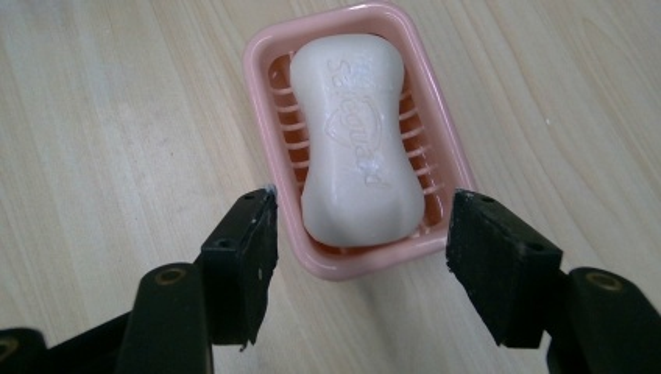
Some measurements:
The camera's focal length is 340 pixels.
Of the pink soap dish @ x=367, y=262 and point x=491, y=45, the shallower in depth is the pink soap dish @ x=367, y=262.
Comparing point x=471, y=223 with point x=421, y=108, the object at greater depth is point x=421, y=108.
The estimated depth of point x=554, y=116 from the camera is 0.19 m.
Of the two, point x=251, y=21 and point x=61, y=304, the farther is point x=251, y=21.
